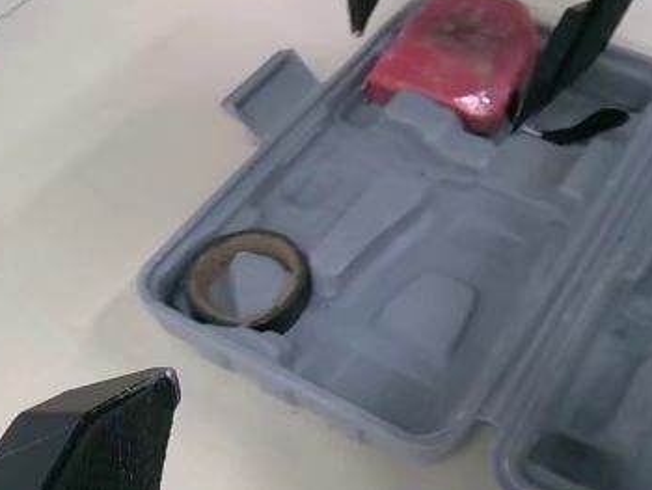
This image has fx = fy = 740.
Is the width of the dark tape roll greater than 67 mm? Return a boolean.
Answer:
false
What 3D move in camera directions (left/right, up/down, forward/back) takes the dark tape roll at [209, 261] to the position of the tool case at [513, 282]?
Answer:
right 104 mm; down 7 mm; back 2 mm
